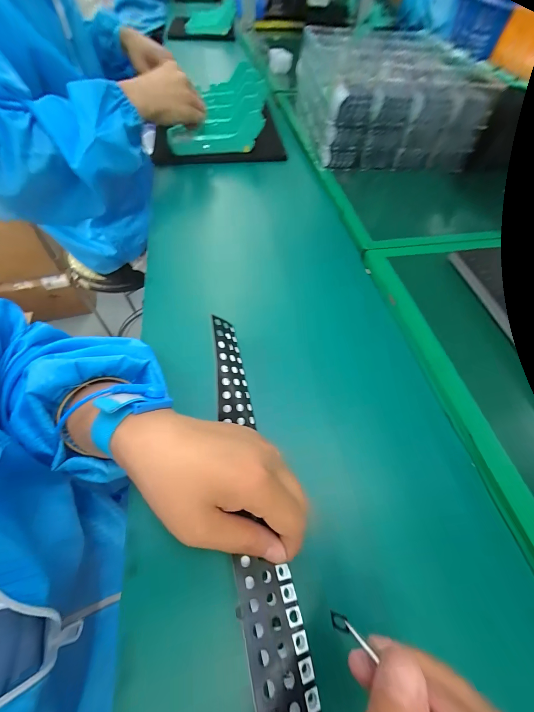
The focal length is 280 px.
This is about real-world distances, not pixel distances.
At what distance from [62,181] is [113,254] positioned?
0.270 m

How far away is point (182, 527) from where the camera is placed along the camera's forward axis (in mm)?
159

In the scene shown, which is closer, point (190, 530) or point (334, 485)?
point (190, 530)

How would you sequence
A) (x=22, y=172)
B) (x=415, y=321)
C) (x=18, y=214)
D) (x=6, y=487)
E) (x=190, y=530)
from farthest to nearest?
(x=18, y=214)
(x=22, y=172)
(x=415, y=321)
(x=6, y=487)
(x=190, y=530)

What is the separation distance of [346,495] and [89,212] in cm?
71.8

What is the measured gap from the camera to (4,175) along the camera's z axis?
33.7 cm

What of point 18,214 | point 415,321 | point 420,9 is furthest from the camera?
point 420,9

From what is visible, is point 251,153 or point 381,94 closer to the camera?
point 381,94

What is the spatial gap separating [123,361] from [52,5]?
28.47 inches

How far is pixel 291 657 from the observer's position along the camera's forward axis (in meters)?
0.156

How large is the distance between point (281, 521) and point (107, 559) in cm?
22.6

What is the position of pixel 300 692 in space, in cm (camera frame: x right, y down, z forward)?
(1.8, 18.1, 14.9)

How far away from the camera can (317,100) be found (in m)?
0.496

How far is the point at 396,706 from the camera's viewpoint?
101mm

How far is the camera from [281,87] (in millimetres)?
715

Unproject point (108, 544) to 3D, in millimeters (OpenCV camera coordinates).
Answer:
(-162, 193, 283)

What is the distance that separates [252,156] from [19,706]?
2.240ft

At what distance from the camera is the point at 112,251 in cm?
63.0

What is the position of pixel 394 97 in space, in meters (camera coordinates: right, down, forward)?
(0.188, -0.384, 0.411)

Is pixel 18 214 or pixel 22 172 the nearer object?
pixel 22 172

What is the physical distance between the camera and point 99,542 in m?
0.278

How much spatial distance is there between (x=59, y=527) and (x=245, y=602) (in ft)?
0.547

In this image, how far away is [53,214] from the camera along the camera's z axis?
0.406 m
